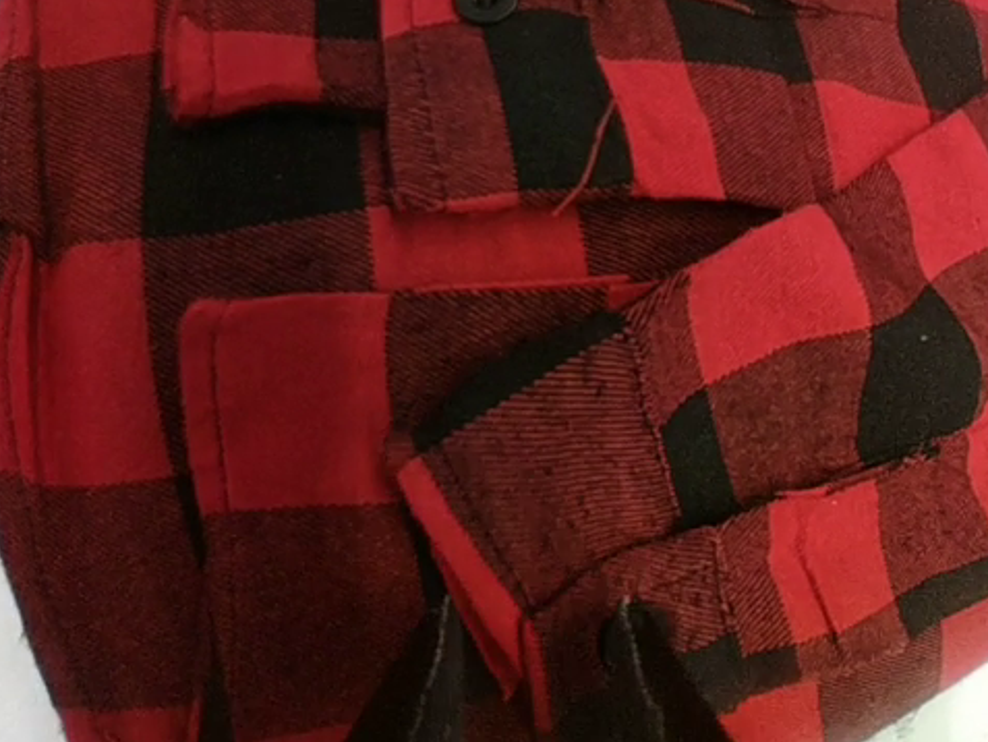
In the image from the wrist camera, what shift lines the gripper up on the sleeve near 887,407? -> Right 76 mm / up 5 mm
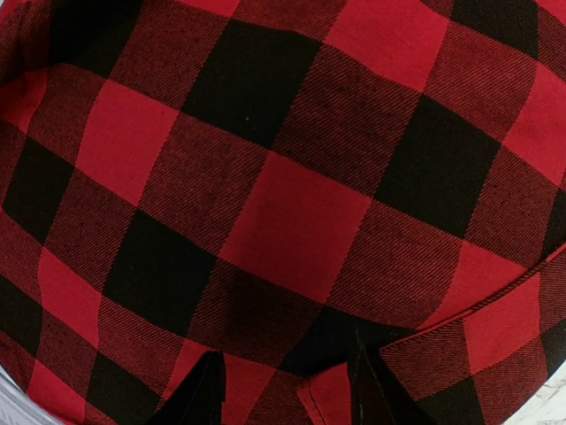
In the image from the wrist camera, what shift lines the gripper up on the cloth near 268,181? -> Left 3 mm / up 52 mm
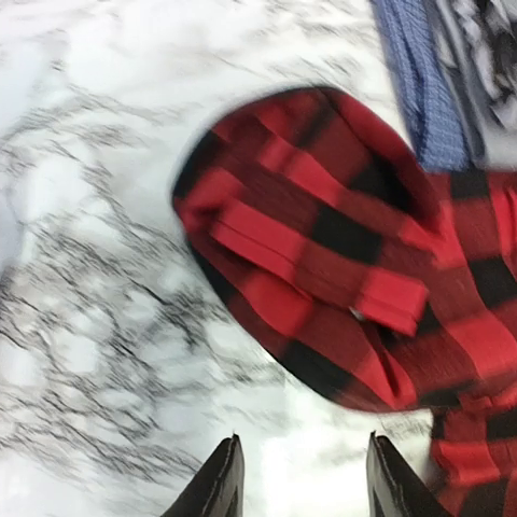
In the image from the wrist camera, what shift lines the gripper up on the cloth near 432,121? -> Right 80 mm / up 84 mm
